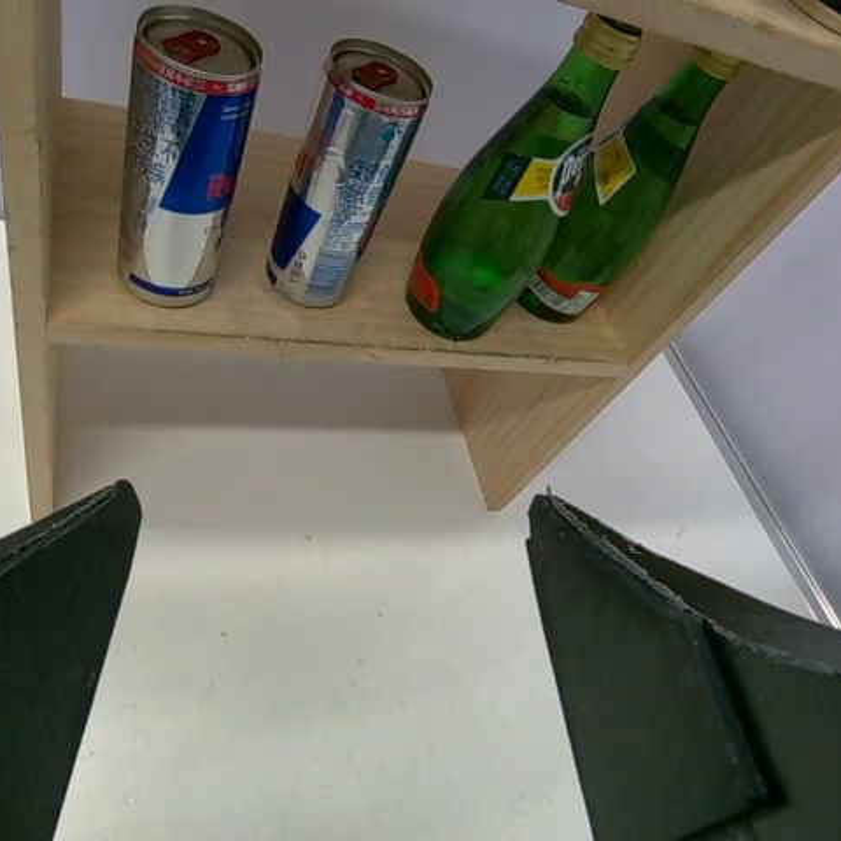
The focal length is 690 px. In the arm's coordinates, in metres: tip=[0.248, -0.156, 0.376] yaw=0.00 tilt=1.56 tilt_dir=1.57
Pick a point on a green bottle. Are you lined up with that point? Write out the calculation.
Green bottle: at (494, 223)
Where the gripper would land, going straight down: (142, 801)
Offset right in the image ≈ 0.100 m
Offset up in the image ≈ 0.230 m
Image right, in the arm's axes = (cos(yaw), sin(yaw)) = (cos(0.00), sin(0.00)) = (1.000, 0.000)
Image up, in the arm's axes = (-sin(yaw), cos(yaw)) = (0.000, 1.000)
Move = offset right × image right + offset up × image up = 0.100 × (1.000, 0.000) + 0.230 × (0.000, 1.000) = (0.100, 0.230) m
Target = tip + move = (0.248, -0.156) + (0.100, 0.230) = (0.348, 0.074) m
Length of the move = √(0.100² + 0.230²) = 0.251 m
Lined up (within 0.02 m)? 0.251 ≥ 0.02, so no
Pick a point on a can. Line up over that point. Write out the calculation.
Can: at (195, 65)
Where the gripper would land, going straight down: (142, 801)
Offset right in the image ≈ -0.061 m, ignoring height (the point only appears right of the landing spot because of the viewpoint)
Offset up in the image ≈ 0.204 m
Image right, in the arm's axes = (cos(yaw), sin(yaw)) = (cos(0.00), sin(0.00)) = (1.000, 0.000)
Image up, in the arm's axes = (-sin(yaw), cos(yaw)) = (0.000, 1.000)
Move = offset right × image right + offset up × image up = -0.061 × (1.000, 0.000) + 0.204 × (0.000, 1.000) = (-0.061, 0.204) m
Target = tip + move = (0.248, -0.156) + (-0.061, 0.204) = (0.187, 0.048) m
Length of the move = √((-0.061)² + 0.204²) = 0.213 m
Already lined up (within 0.02 m)? 0.213 ≥ 0.02, so no
